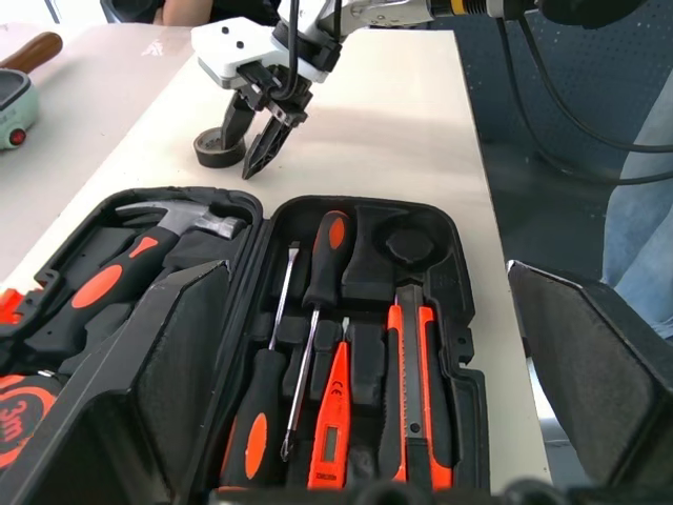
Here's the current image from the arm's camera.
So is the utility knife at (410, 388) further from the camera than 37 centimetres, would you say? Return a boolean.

False

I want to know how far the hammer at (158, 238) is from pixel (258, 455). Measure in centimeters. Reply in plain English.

Taking depth into account, the hammer at (158, 238) and pixel (258, 455) are 18.0 centimetres apart.

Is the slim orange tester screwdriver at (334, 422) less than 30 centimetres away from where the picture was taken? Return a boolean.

True

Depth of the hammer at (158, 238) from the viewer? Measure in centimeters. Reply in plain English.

The hammer at (158, 238) lies at roughly 30.8 centimetres from the camera.

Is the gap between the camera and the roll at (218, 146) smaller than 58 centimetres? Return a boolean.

True

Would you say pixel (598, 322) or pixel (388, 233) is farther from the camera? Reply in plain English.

Of pixel (598, 322) and pixel (388, 233), the one with the larger depth is pixel (388, 233).

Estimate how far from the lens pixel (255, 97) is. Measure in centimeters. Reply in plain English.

The camera's distance to pixel (255, 97) comes out to 33.4 centimetres.

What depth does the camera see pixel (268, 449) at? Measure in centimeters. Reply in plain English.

The distance from the camera to pixel (268, 449) is 20.7 centimetres.

